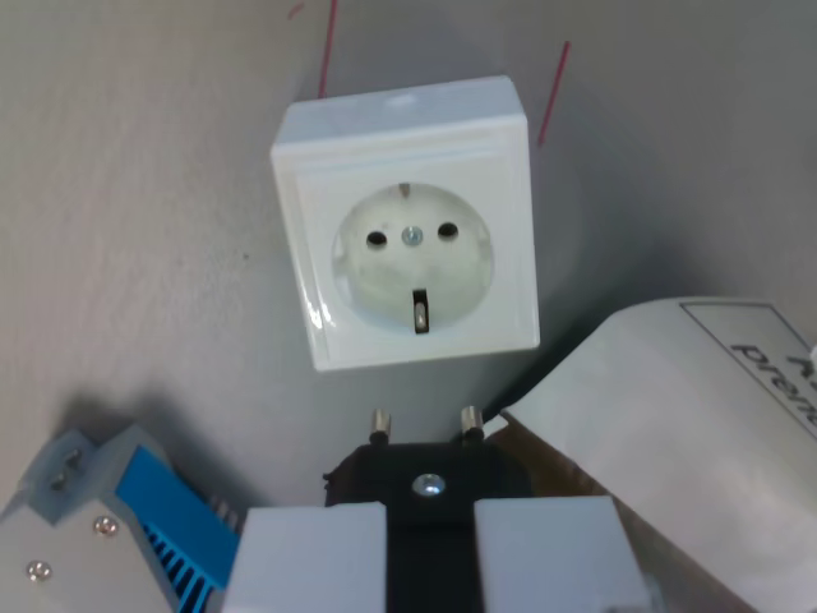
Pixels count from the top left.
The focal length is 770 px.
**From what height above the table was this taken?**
Approximately 22.7 cm

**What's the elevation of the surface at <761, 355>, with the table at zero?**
Approximately 4.3 cm

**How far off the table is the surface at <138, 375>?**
Approximately 0.0 cm

